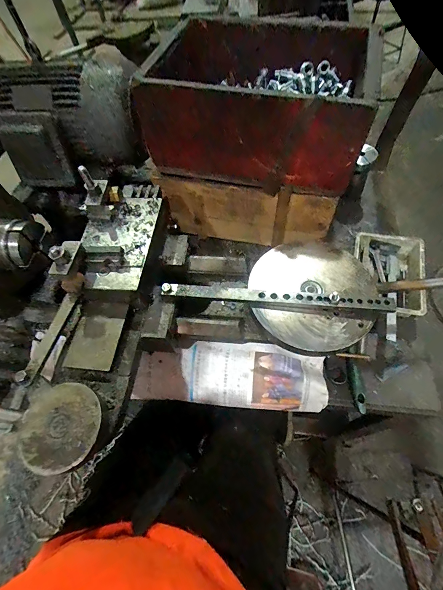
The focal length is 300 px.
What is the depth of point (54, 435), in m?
0.349
